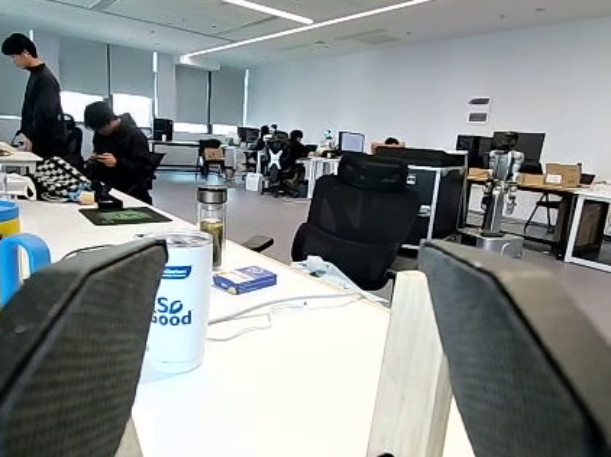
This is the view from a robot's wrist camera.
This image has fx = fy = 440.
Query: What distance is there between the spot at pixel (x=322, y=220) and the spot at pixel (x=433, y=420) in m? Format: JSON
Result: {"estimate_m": 1.583}
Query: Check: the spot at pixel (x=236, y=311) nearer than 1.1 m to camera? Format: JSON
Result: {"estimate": true}
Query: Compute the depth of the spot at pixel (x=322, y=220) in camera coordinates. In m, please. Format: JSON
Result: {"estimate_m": 1.798}
